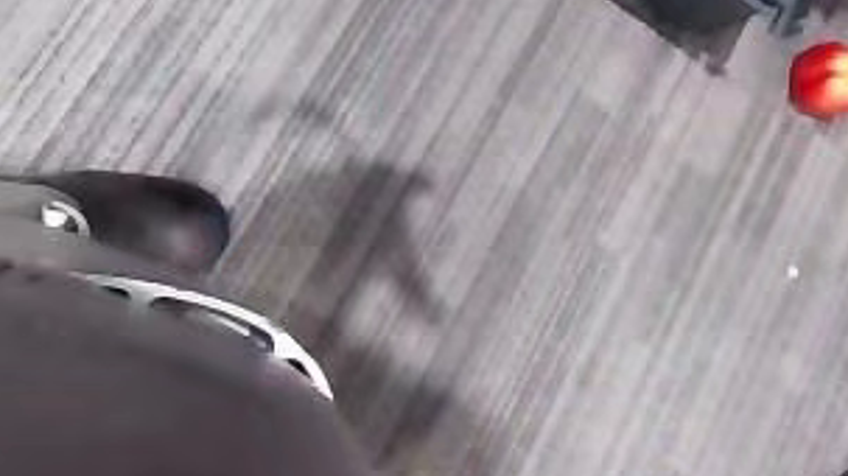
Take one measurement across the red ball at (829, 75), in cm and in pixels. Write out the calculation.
True span ≈ 6.5 cm
Opposite edges: (829, 43), (829, 119)
Span in pixels = 119 - 43 = 76 px
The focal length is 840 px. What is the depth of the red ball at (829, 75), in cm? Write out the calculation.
Depth = focal length * true span / span in pixels = 840 * 6.5 / 76 = 71.8 cm
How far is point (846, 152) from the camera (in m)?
0.78
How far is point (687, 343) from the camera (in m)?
0.71
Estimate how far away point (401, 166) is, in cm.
64.7
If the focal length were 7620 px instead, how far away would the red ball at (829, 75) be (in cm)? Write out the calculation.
Depth = focal length * true span / span in pixels = 7620 * 6.5 / 76 = 651.7 cm
